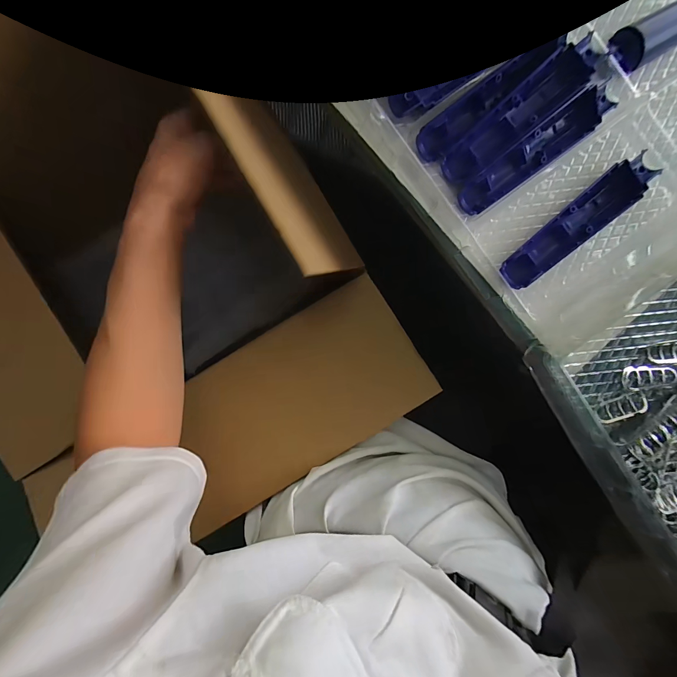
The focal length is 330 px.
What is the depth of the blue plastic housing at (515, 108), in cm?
30.4
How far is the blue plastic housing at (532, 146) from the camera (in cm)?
30.7
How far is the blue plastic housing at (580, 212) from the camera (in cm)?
31.4
